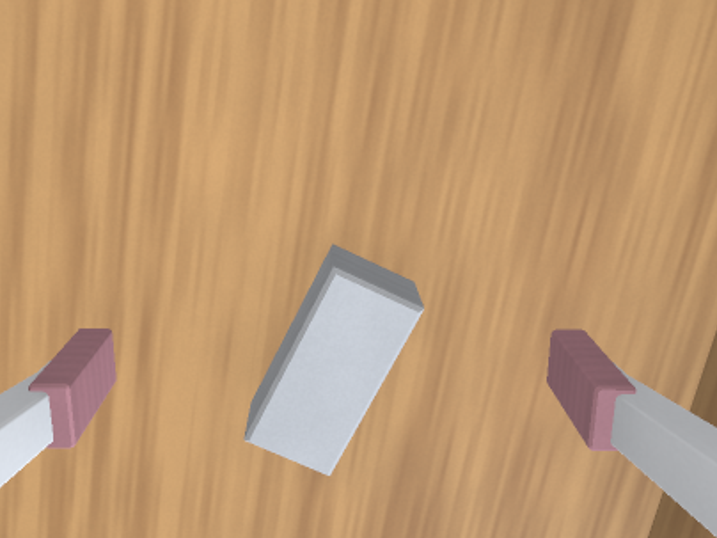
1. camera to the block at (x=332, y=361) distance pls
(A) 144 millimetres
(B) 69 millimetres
A
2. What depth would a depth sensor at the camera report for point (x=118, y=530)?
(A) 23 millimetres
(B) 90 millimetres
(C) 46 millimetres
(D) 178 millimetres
D
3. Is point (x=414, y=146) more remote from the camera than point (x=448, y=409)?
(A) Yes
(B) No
B
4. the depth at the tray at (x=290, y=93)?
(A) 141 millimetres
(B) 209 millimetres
A
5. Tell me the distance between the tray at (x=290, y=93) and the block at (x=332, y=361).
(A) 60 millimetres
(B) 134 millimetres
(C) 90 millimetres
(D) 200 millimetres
A
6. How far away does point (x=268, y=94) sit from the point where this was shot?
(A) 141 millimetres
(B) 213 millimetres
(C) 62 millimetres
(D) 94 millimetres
A
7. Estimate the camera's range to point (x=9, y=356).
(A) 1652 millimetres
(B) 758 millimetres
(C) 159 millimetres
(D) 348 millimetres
C
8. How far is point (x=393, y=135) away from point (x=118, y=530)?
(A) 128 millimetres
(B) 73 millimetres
A
